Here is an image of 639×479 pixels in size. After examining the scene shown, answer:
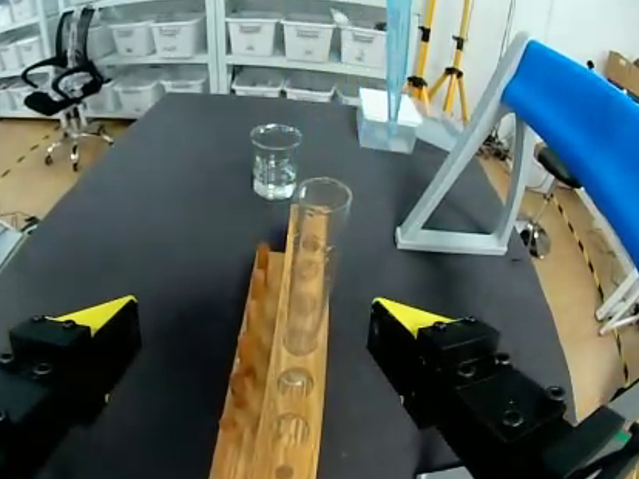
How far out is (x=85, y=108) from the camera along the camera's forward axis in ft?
5.996

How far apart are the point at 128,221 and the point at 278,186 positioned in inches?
7.93

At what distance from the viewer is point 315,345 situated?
7.83 inches

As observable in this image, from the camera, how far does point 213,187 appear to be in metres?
0.433

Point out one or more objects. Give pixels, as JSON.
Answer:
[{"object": "test tube", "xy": [311, 254]}]

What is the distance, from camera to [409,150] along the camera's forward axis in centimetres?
55.6

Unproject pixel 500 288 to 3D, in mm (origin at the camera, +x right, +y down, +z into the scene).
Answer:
(230, 68, 362)

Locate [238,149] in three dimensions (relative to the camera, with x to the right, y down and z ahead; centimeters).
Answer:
(-13.3, -14.9, 51.1)

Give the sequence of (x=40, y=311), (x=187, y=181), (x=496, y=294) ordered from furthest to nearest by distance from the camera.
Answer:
(x=187, y=181) → (x=496, y=294) → (x=40, y=311)

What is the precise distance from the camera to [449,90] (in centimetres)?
174.5

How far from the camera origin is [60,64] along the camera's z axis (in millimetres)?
1354

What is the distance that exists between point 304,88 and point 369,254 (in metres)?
1.852

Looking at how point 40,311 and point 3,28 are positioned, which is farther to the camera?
point 3,28

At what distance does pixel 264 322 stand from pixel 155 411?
129mm

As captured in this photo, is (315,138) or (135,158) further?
(315,138)

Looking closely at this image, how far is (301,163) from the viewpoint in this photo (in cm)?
50.1

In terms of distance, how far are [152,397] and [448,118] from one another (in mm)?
702

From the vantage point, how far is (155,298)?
298mm
